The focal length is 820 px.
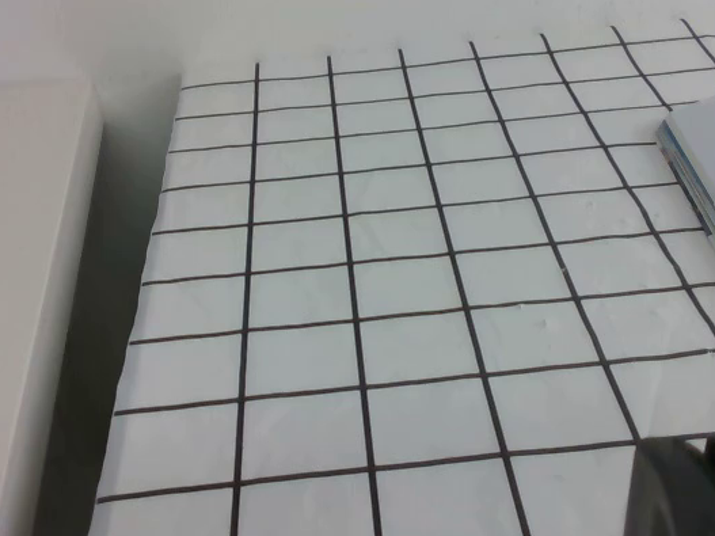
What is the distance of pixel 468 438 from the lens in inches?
12.33

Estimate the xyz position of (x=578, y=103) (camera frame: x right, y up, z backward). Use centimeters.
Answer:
(13.5, 10.0, -50.2)

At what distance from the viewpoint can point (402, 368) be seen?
344 millimetres

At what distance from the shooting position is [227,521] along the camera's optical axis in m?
0.293

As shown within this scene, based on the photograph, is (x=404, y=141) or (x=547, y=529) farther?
(x=404, y=141)

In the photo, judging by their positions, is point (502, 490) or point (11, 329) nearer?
point (502, 490)

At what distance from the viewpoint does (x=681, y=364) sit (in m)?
0.334

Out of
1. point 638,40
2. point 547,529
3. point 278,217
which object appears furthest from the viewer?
point 638,40

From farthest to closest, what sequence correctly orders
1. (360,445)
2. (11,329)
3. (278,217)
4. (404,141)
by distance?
1. (404,141)
2. (278,217)
3. (11,329)
4. (360,445)

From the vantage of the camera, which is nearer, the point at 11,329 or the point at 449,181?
the point at 11,329

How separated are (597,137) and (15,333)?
12.81 inches

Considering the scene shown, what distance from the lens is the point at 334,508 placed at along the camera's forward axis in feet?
0.964

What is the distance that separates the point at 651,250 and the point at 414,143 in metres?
0.155

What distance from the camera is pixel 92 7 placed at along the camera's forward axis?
53.6 cm

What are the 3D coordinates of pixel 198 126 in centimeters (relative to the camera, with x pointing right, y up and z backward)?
(-9.8, 8.8, -51.4)

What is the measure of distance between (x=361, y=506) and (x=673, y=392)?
13.2 centimetres

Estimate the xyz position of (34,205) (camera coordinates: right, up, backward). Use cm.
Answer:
(-17.7, 3.4, -45.8)

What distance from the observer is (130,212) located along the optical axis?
2.096 feet

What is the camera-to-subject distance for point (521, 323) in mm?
359

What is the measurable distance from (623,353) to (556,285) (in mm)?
49

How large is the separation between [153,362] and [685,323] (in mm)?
231

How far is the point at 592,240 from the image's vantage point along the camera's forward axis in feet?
1.314

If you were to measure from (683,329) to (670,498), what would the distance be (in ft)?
0.917
